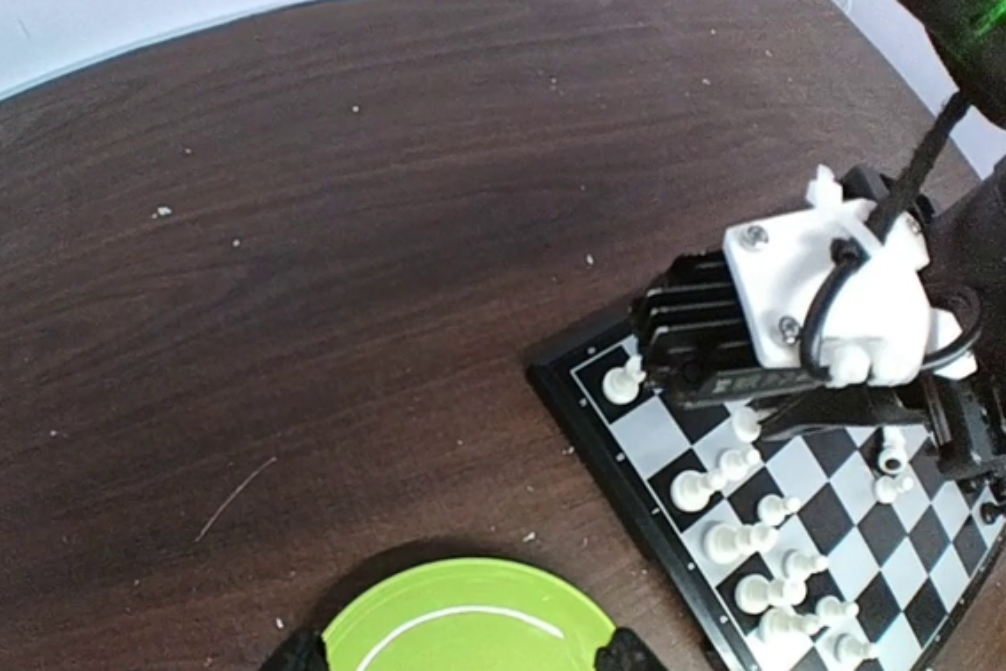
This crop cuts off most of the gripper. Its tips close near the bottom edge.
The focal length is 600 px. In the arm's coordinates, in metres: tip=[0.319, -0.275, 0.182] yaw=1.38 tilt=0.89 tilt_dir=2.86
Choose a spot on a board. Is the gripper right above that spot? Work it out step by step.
Board: pixel (912, 561)
Spot straight below the gripper: (419, 637)
Error right in the picture ~ 0.282 m
Error up in the picture ~ 0.014 m
Picture right, in the arm's axes = (cos(yaw), sin(yaw)) = (cos(1.38), sin(1.38)) = (0.190, 0.982)
Picture up, in the arm's axes = (-sin(yaw), cos(yaw)) = (-0.982, 0.190)
Move = error right * picture right + error up * picture up = 0.282 * (0.190, 0.982) + 0.014 * (-0.982, 0.190) = (0.040, 0.280) m
Goal = tip + move = (0.319, -0.275) + (0.040, 0.280) = (0.359, 0.005) m
Distance to move = sqrt(0.040**2 + 0.280**2) = 0.283 m
Lined up (within 0.02 m)? 0.283 >= 0.02, so no
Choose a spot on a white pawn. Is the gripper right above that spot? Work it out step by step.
White pawn: pixel (728, 544)
Spot straight below the gripper: (419, 637)
Error right in the picture ~ 0.145 m
Error up in the picture ~ 0.037 m
Picture right, in the arm's axes = (cos(yaw), sin(yaw)) = (cos(1.38), sin(1.38)) = (0.190, 0.982)
Picture up, in the arm's axes = (-sin(yaw), cos(yaw)) = (-0.982, 0.190)
Move = error right * picture right + error up * picture up = 0.145 * (0.190, 0.982) + 0.037 * (-0.982, 0.190) = (-0.009, 0.149) m
Goal = tip + move = (0.319, -0.275) + (-0.009, 0.149) = (0.310, -0.126) m
Distance to move = sqrt((-0.009)**2 + 0.149**2) = 0.149 m
Lined up (within 0.02 m)? 0.149 >= 0.02, so no
